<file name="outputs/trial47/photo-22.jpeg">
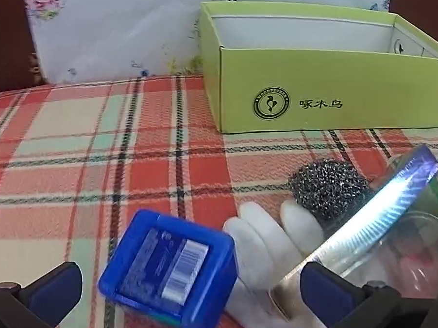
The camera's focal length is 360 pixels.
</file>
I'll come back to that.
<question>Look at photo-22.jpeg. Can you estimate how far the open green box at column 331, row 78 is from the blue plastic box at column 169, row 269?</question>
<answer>23.8cm.</answer>
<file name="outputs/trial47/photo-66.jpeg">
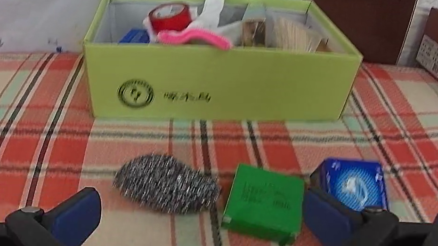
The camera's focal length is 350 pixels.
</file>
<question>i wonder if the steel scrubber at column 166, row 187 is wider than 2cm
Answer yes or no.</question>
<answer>Yes.</answer>
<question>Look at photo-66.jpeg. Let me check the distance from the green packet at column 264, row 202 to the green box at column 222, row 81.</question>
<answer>12.7cm.</answer>
